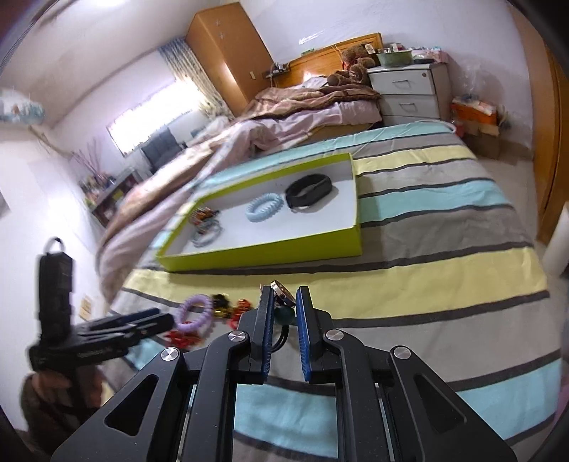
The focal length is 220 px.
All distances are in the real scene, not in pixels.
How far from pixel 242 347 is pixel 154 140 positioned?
2.993m

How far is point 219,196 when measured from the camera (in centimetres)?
37.1

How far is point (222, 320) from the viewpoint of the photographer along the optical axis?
197 mm

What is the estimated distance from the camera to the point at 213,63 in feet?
6.268

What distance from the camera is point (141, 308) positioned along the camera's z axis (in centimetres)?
26.8

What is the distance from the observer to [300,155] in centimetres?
40.3

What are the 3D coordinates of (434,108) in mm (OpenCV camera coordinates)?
(785, -676, 778)

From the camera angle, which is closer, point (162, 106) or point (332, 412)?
point (332, 412)

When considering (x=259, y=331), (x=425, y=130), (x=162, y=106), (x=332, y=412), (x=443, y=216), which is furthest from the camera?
(x=162, y=106)

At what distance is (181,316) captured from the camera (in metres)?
0.215

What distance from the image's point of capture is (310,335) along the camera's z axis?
75 mm

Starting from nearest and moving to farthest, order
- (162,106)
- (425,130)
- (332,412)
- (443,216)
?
1. (332,412)
2. (443,216)
3. (425,130)
4. (162,106)

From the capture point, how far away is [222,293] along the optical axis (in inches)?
8.84

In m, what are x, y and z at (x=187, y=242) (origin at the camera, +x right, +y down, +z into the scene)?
(-0.158, 0.007, 0.341)

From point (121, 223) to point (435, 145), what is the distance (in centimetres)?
109.4

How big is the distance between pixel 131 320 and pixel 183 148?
2.651m

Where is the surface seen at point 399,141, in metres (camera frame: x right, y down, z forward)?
(0.191, -0.159, 0.296)

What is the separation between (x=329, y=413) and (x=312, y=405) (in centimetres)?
1.3

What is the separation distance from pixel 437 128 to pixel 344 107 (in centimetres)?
83.5

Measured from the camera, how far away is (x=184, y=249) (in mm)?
329

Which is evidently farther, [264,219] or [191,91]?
[191,91]

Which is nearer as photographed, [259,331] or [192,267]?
[259,331]

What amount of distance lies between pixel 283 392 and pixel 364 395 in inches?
4.16
